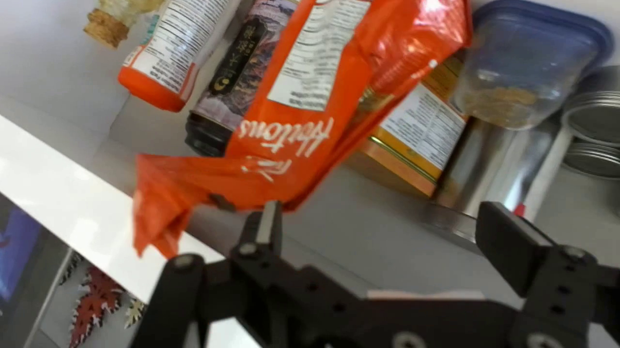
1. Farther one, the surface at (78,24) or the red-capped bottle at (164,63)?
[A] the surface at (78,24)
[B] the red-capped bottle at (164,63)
A
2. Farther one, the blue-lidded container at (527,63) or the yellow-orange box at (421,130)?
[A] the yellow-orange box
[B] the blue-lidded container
A
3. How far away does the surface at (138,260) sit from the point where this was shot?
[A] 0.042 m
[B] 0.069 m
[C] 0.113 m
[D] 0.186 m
D
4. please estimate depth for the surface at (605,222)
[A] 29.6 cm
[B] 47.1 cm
A
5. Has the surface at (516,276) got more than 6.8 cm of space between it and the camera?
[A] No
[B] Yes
B
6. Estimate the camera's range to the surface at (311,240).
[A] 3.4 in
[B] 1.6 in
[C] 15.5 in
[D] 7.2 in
C
